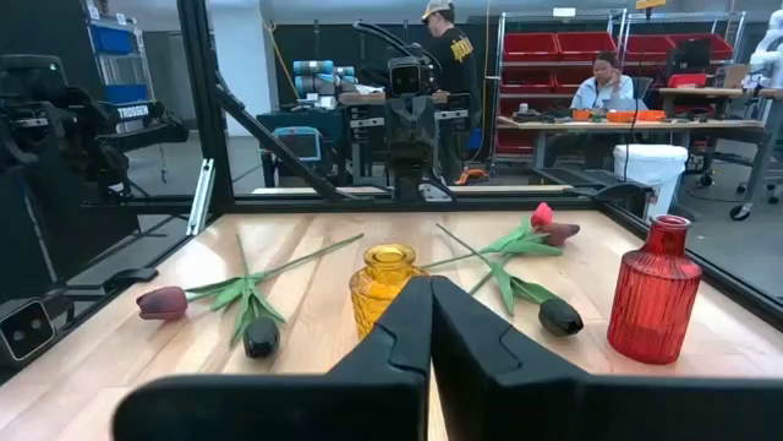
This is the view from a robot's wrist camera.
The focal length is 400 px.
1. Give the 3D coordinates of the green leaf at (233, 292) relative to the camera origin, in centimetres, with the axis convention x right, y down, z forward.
(-18.7, 8.1, 46.0)
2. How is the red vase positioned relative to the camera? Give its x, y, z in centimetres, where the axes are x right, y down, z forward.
(22.0, 4.5, 32.6)
